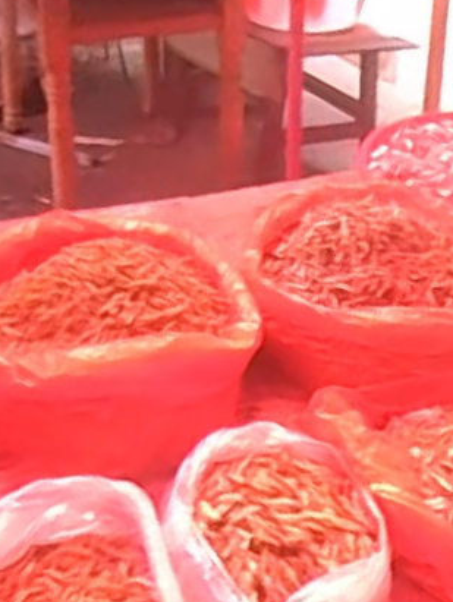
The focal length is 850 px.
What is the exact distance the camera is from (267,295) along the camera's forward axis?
930 millimetres

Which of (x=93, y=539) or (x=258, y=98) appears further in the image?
(x=258, y=98)

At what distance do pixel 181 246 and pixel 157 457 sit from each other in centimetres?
30.3

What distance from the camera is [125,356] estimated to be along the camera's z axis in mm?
783

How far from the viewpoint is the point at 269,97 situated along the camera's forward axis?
2191 millimetres

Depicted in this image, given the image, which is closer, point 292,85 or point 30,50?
point 292,85

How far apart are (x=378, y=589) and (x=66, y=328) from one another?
0.404 meters

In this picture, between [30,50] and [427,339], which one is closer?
[427,339]

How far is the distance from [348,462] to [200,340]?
0.583ft

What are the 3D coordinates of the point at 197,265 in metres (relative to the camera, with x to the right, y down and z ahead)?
(-0.035, -0.042, 1.013)

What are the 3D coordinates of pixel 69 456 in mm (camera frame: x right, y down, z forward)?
(-147, 146, 819)

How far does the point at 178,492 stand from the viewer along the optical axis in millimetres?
750

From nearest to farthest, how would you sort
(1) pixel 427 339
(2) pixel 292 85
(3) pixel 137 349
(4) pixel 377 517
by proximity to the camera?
1. (4) pixel 377 517
2. (3) pixel 137 349
3. (1) pixel 427 339
4. (2) pixel 292 85

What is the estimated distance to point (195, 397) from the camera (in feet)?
2.664

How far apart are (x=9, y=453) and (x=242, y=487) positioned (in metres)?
0.264

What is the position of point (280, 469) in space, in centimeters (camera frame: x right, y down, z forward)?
(4.9, 15.0, 76.7)

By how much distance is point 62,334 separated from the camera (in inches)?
34.67

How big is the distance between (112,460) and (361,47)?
167.8 centimetres

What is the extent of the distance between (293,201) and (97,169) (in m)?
1.608

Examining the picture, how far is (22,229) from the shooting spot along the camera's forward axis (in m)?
1.009

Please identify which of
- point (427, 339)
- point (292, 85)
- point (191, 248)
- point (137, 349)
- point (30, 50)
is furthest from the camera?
point (30, 50)

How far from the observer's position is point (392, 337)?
2.858ft

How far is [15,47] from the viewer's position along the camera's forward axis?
262.0 centimetres
